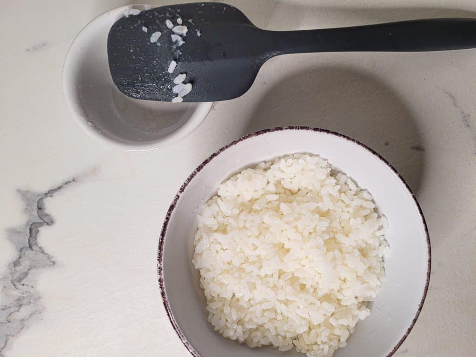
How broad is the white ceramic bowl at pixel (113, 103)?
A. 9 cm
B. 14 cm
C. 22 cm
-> A. 9 cm
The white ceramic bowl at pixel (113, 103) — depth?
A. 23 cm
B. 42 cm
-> B. 42 cm
